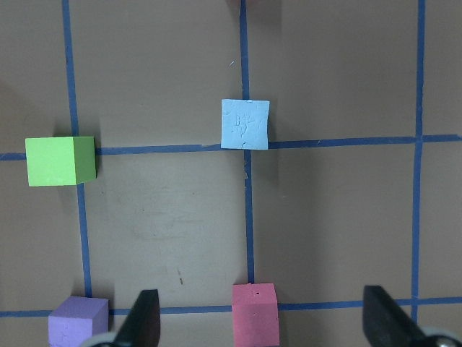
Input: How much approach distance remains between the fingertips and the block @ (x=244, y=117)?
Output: ~26.0 cm
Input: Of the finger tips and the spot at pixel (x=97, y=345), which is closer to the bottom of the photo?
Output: the spot at pixel (x=97, y=345)
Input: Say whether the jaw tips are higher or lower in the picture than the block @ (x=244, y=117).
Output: lower
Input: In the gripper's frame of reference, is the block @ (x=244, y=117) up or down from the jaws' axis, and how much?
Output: up 9.9 cm
